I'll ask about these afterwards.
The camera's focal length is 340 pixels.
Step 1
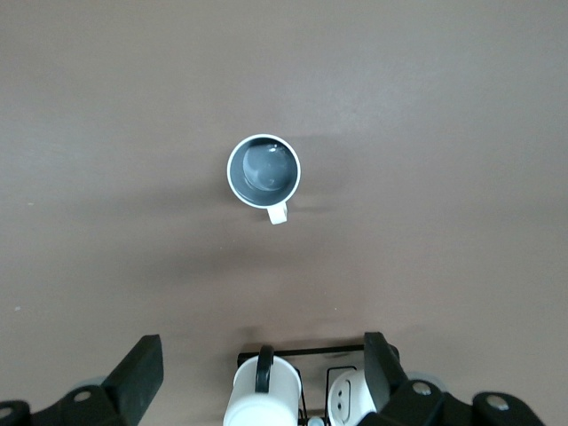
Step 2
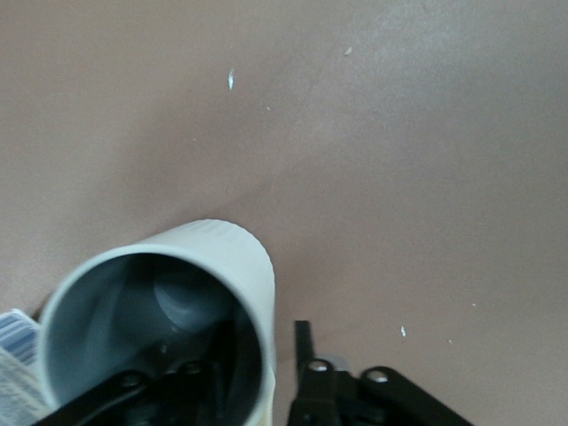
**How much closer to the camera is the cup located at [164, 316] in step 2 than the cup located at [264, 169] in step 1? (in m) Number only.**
0.267

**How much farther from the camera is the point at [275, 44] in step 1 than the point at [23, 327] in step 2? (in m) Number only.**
0.225

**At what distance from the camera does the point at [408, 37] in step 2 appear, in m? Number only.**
0.196

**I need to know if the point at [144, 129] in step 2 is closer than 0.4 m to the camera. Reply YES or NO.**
YES

